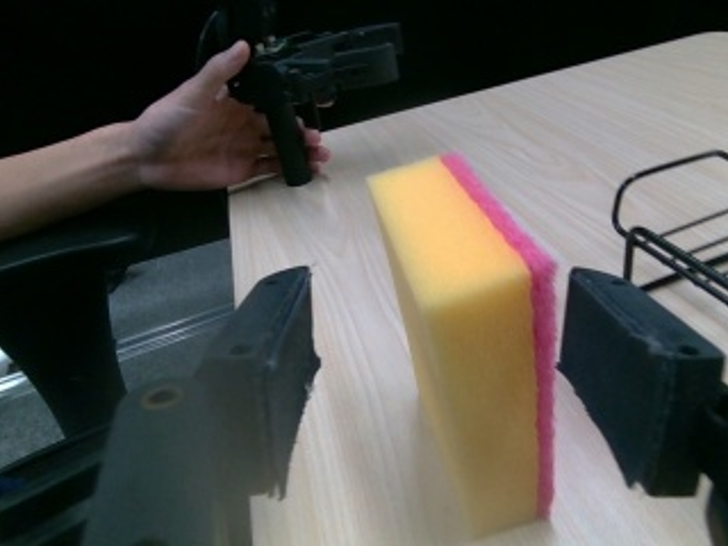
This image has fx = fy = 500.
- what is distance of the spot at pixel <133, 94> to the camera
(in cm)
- 94.2 centimetres
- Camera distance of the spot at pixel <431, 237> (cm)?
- 12.1 centimetres
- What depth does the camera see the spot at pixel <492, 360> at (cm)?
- 11.7 centimetres
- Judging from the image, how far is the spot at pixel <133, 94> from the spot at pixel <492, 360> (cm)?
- 100.8 centimetres
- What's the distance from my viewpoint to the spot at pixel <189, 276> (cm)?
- 155.7 centimetres
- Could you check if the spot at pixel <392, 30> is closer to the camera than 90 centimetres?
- Yes
